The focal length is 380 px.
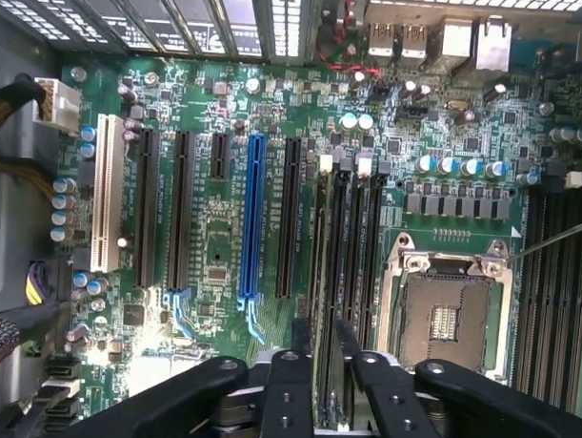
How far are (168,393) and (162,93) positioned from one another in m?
0.174

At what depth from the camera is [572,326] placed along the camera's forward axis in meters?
0.218

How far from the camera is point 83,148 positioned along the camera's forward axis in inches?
8.11

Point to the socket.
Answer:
[448, 322]

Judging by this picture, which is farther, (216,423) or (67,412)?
(67,412)

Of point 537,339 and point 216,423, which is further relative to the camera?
point 537,339

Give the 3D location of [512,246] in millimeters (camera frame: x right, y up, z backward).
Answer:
(130, -16, -218)

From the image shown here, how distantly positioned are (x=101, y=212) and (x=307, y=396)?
0.163 meters

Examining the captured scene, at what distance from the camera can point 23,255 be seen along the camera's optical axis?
0.198 meters

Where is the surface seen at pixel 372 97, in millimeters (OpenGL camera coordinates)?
(46, 68, -211)

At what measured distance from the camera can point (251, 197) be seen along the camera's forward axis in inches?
8.16

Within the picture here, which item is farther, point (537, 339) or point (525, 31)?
point (537, 339)

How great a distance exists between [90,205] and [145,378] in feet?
0.343

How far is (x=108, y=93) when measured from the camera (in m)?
0.212

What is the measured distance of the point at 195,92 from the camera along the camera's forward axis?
21.4cm

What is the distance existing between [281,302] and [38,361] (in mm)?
141

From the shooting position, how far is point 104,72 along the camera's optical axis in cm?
21.2

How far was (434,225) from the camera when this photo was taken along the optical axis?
0.713 ft
